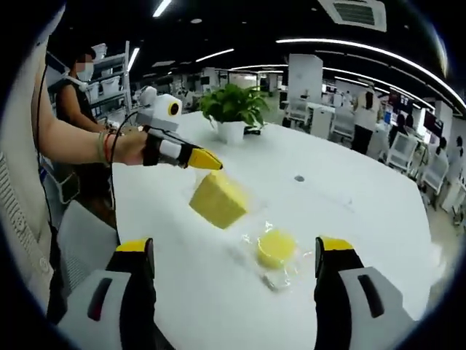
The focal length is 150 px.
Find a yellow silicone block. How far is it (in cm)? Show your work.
Pixel: (219, 200)
Edge pixels: (201, 183), (237, 219)
Size in pixels = √((237 - 201)² + (219 - 183)²) = 51 px
Physical size ≈ 8.3 cm
Depth = focal length × physical size / size in pixels = 150 × 8.3 / 51 = 24.4 cm
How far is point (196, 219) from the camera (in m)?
0.397
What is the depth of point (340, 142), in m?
2.411
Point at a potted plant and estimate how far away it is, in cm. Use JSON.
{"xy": [234, 106], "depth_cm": 70.1}
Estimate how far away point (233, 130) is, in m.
0.782
